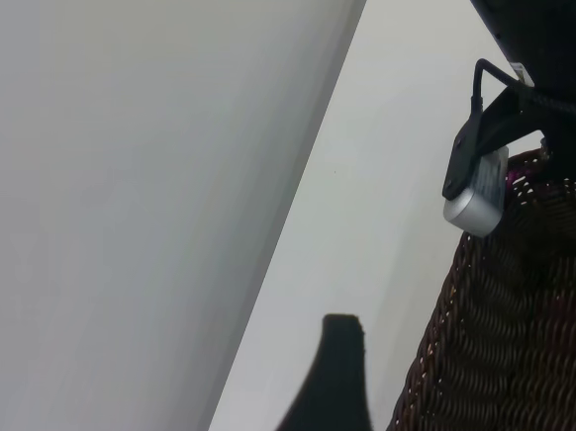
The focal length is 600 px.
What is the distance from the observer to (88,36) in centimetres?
56.2

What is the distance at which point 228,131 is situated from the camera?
0.696 meters

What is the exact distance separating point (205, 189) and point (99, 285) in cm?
15.6

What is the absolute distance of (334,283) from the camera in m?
0.618

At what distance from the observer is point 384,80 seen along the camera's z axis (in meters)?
0.681

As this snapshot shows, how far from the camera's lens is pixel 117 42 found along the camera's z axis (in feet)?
1.908

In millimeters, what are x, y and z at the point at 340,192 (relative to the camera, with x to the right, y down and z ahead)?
(58, -25, 660)

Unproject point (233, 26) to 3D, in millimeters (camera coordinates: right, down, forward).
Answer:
(-60, -208, 672)

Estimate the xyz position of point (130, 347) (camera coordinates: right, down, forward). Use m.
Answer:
(-0.167, 0.140, 0.645)

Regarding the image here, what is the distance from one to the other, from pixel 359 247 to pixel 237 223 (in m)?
0.173

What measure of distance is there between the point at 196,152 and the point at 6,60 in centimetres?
21.0

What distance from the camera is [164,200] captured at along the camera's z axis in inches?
25.67

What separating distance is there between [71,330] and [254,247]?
0.237 m

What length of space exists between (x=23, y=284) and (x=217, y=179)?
0.233m

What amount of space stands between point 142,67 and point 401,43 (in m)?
0.287

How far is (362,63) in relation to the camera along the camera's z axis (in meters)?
0.713

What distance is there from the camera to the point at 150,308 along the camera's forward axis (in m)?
0.658

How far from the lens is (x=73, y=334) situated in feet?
1.974
